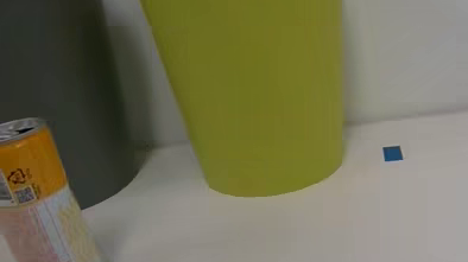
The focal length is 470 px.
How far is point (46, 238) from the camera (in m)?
0.318
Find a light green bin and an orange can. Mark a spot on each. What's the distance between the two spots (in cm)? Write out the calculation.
Light green bin: at (252, 52), depth ≈ 38.8 cm
Orange can: at (38, 213), depth ≈ 30.9 cm
Gap across the image ≈ 18.8 cm
Depth gap = 38.8 - 30.9 = 7.9 cm
Straight-line distance = √(gap across the image² + depth gap²) = √(18.8² + 7.9²) = 20.4 cm
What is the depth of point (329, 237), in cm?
37.7
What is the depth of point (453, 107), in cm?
58.6
